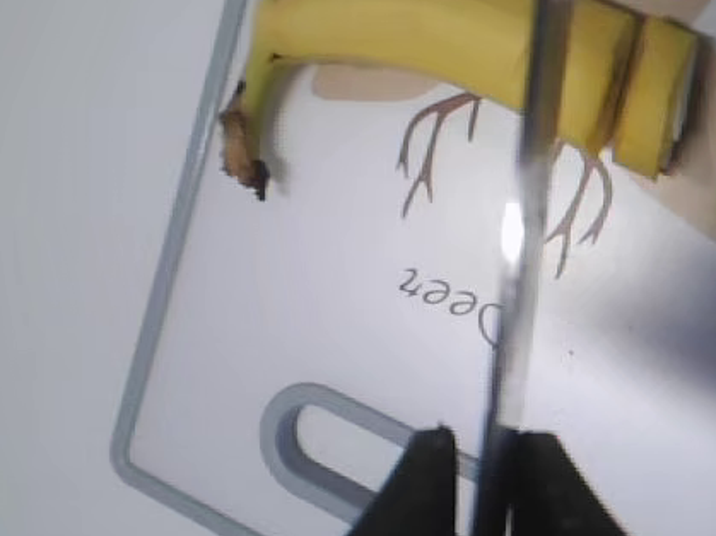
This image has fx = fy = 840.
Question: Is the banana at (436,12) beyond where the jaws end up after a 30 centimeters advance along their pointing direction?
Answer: no

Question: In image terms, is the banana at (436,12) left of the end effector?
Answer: yes

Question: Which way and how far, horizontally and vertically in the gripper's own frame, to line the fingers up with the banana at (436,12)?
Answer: left 1.2 centimeters; up 5.9 centimeters

